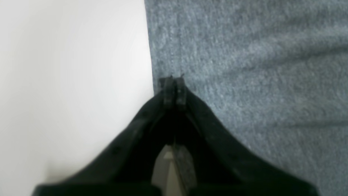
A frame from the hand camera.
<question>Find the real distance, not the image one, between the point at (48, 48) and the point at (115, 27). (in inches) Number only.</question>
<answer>2.2</answer>
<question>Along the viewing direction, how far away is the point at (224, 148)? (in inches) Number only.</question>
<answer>2.4</answer>
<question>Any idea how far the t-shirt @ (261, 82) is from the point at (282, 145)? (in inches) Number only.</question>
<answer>2.3</answer>
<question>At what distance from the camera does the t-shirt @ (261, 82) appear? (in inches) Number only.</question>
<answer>5.0</answer>
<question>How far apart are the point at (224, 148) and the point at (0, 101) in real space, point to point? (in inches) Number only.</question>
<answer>7.1</answer>
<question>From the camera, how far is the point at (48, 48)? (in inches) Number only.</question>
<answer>4.8</answer>
